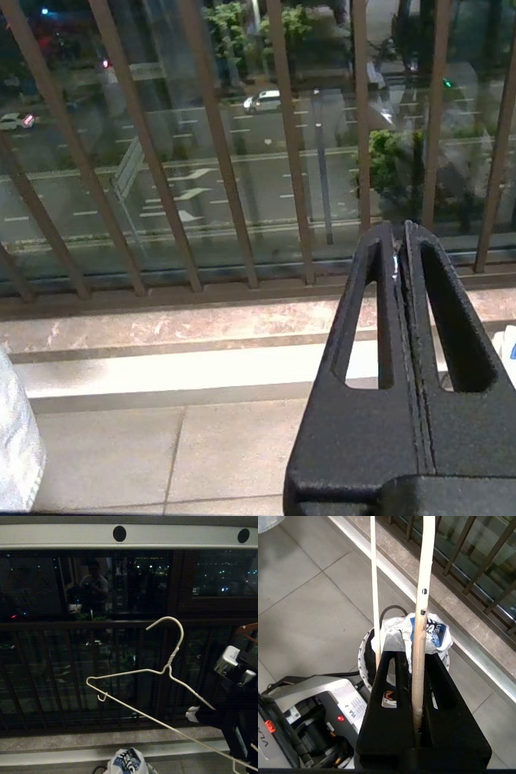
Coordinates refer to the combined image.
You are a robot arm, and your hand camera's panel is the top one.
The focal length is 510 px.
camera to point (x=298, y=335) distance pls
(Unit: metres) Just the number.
1.125

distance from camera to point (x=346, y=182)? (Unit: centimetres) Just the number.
98.0

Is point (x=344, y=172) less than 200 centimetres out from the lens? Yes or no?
Yes

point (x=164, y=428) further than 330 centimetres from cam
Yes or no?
No

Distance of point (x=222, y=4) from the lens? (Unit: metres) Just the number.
0.769

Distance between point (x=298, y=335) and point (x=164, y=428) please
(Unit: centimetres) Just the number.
46.4

